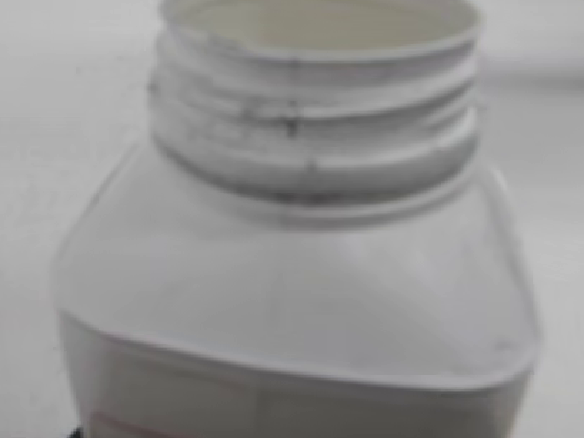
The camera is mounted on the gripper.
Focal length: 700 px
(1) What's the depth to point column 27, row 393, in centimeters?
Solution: 16.5 cm
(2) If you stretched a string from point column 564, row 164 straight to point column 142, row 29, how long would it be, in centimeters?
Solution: 21.7 cm
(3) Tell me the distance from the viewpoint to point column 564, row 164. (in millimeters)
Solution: 280 mm
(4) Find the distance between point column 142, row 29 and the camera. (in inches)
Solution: 14.4 in
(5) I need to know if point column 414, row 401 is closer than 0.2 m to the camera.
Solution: yes
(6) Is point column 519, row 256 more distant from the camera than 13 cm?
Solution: yes
